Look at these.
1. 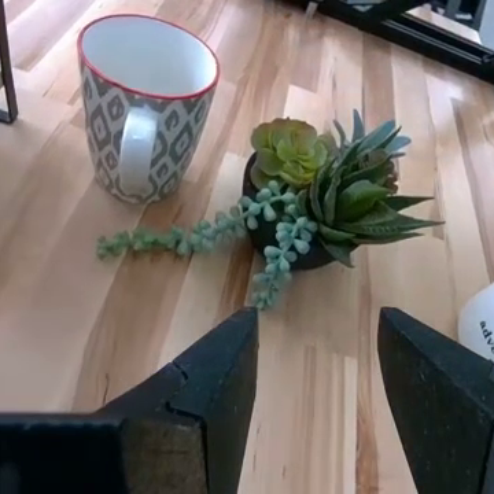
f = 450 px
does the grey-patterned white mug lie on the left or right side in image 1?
Left
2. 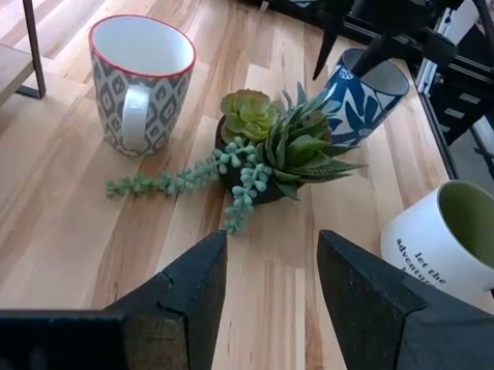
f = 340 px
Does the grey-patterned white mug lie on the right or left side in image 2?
Left
